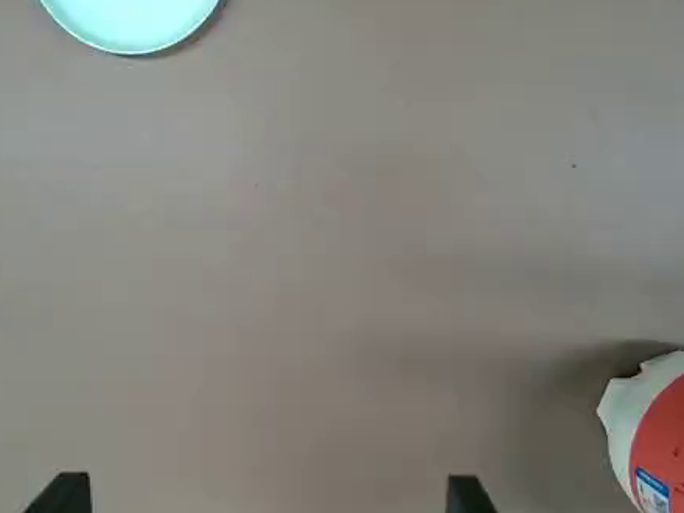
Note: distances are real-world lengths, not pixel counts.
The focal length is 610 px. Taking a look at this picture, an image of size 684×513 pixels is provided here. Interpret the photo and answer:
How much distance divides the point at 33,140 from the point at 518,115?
0.47 m

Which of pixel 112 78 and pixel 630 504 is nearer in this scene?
pixel 112 78

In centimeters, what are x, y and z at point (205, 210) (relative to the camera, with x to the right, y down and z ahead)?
(-13.3, -4.4, 58.3)

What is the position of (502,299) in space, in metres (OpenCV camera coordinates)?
(0.157, 0.043, 0.603)

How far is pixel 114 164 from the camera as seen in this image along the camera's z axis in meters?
0.58

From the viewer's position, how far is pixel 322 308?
0.60 meters

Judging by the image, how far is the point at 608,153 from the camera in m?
0.59

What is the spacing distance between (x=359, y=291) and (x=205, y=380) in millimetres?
180

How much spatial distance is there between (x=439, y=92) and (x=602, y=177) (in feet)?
0.58

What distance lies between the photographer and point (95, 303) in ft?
1.93

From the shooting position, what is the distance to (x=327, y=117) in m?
0.58

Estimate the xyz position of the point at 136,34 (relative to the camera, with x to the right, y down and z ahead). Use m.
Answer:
(-0.192, -0.206, 0.560)

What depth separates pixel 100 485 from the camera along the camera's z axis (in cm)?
60.9

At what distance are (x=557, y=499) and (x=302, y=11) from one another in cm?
54.9

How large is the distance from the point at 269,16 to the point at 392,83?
0.425 ft

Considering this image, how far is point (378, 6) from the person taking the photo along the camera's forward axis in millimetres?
570

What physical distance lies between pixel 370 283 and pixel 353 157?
0.12 metres

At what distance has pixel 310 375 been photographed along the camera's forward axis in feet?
1.98

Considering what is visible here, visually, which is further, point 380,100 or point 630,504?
point 630,504

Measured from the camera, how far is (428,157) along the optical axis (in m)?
0.59
